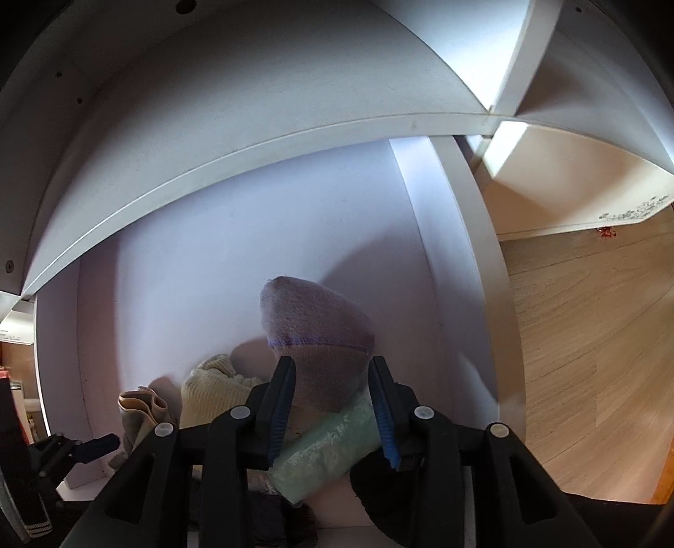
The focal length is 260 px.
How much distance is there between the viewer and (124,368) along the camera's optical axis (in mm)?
225

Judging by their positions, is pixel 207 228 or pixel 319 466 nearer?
pixel 319 466

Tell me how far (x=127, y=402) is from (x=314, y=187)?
275 mm

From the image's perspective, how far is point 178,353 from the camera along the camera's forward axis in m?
0.218

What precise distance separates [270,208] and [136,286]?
0.181 metres

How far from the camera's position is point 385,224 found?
20.8 cm

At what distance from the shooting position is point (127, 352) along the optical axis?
0.227 m

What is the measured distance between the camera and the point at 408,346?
19.0 cm

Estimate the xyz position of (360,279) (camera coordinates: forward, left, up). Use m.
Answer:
(0.204, -0.026, 0.009)

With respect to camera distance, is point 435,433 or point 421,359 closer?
point 435,433

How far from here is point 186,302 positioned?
0.224 metres

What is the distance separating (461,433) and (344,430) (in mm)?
95

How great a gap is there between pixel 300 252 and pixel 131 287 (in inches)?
8.25

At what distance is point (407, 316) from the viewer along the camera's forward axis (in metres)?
0.194

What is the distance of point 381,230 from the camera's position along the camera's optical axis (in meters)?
0.208

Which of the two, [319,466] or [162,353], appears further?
[162,353]

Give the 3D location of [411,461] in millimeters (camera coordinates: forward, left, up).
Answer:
(70, -29, -58)
